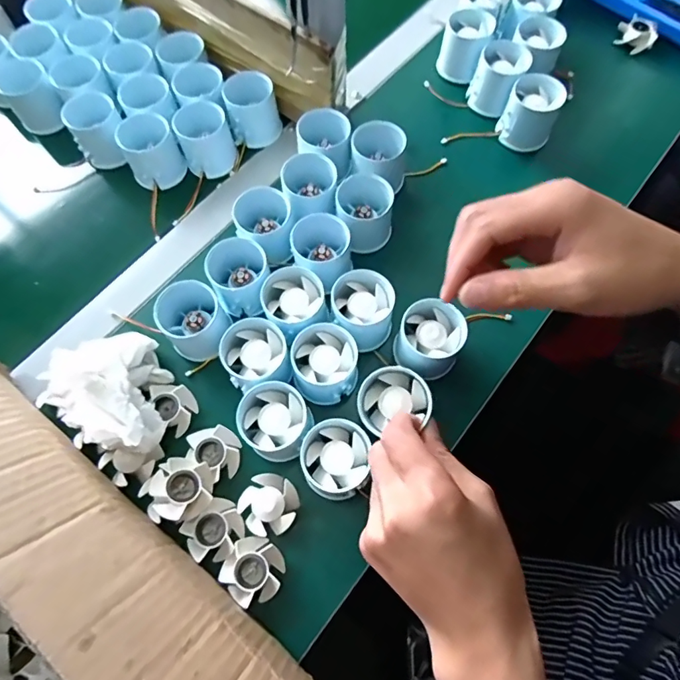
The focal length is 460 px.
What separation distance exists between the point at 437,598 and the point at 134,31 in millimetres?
619

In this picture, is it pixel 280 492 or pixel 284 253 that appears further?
pixel 284 253

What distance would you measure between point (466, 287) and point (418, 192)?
0.25 meters

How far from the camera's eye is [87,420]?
0.35m

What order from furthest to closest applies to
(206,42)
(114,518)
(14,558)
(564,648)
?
(206,42), (564,648), (114,518), (14,558)

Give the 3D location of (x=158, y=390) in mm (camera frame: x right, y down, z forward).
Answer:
(-150, 41, 384)

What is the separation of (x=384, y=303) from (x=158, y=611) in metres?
0.26

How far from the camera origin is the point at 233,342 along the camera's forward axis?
373mm

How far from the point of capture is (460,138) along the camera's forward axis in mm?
505

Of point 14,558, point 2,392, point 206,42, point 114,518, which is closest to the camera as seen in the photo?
point 14,558

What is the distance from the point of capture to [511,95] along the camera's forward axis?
0.46 m

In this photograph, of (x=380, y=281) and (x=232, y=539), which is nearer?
(x=232, y=539)

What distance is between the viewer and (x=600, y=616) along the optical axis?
42.0 centimetres

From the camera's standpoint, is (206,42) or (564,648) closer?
(564,648)

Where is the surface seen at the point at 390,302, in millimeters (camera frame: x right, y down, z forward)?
(42, -31, 387)

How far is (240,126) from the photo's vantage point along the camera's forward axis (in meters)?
0.49

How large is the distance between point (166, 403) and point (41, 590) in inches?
6.48

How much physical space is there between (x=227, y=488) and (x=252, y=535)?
4.2 centimetres

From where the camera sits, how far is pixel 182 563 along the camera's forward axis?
30.7 centimetres

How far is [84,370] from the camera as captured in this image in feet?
1.13

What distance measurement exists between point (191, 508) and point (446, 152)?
0.43 metres

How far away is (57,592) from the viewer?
0.24 metres

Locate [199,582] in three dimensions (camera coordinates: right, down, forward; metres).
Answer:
(-0.092, 0.159, 0.303)
